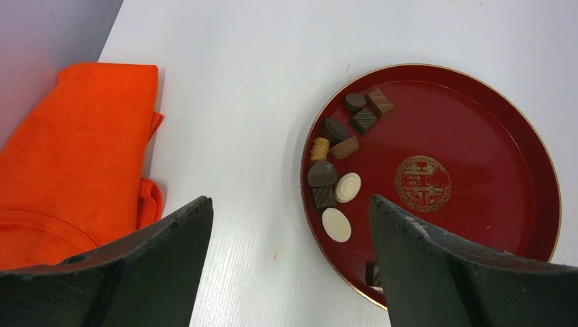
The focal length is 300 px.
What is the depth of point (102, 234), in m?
0.314
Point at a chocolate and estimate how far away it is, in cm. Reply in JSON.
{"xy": [364, 120], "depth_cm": 36.1}
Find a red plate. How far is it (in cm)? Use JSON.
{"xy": [454, 129], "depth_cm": 37.8}
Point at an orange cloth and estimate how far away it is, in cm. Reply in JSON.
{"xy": [79, 200], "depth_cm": 31.8}
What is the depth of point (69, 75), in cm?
35.6
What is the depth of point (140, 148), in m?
0.339
